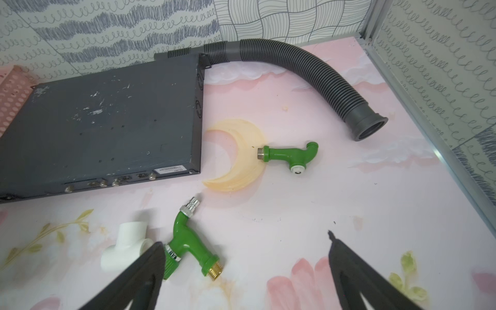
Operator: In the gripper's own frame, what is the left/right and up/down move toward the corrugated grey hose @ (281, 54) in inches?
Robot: right 3.1 inches and up 3.8 inches
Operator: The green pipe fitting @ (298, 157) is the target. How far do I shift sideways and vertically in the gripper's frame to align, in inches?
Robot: right 3.4 inches and down 2.0 inches
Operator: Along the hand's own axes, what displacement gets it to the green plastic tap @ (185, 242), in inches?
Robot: left 3.5 inches, down 5.3 inches and forward 4.2 inches
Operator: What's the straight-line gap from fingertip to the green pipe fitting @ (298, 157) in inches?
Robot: about 8.7 inches
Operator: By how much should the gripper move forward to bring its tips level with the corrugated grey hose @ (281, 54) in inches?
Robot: about 15.0 inches
